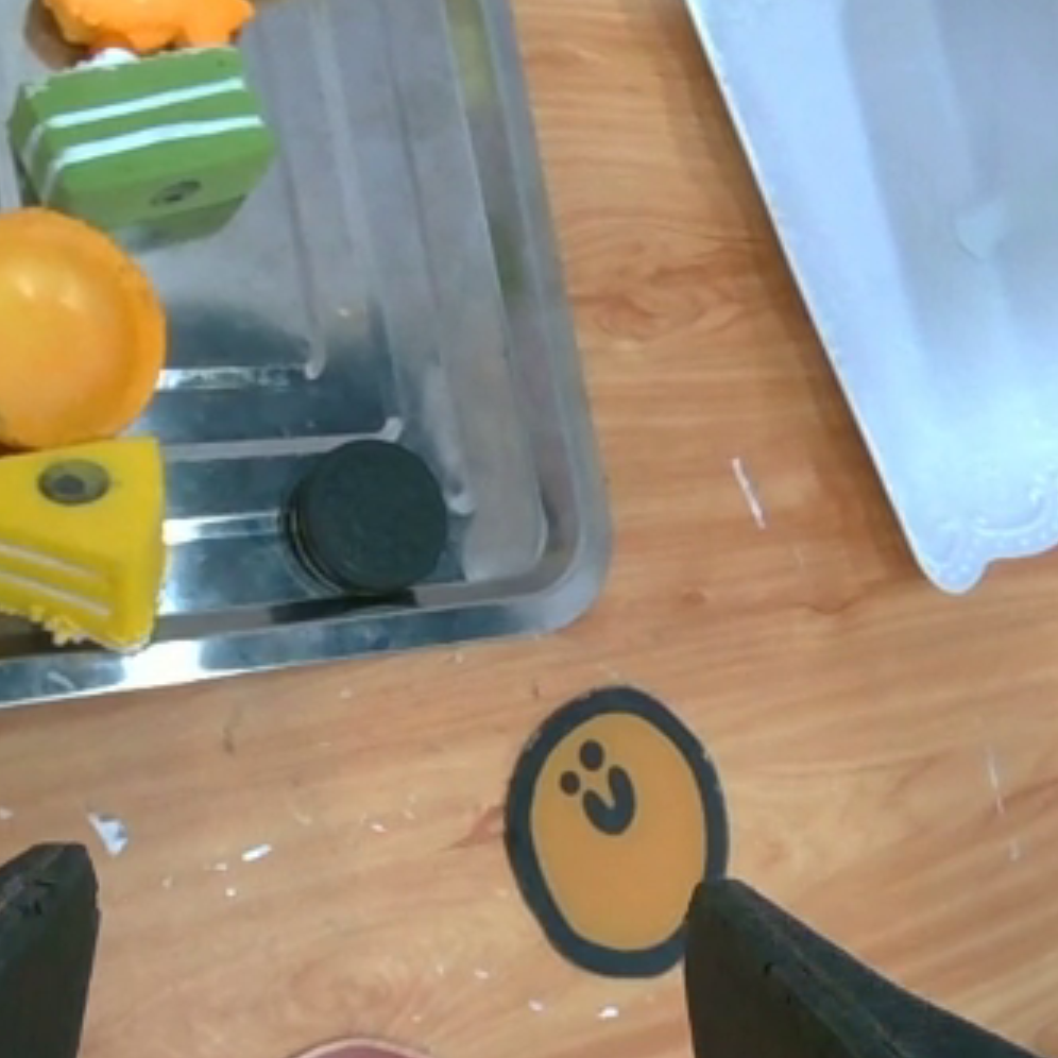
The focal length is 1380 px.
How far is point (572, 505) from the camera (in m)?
0.44
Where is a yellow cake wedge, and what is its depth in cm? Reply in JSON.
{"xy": [27, 533], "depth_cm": 33.0}
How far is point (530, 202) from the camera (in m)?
0.45
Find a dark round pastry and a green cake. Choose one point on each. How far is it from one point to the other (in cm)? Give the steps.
Dark round pastry: pixel (364, 511), depth ≈ 40.1 cm
Green cake: pixel (138, 129), depth ≈ 36.9 cm
Offset across the image ≈ 11.5 cm
Depth offset = 40.1 - 36.9 = 3.2 cm
Total distance = sqrt(offset across the image^2 + depth offset^2) = sqrt(11.5^2 + 3.2^2) = 11.9 cm
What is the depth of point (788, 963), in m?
0.11
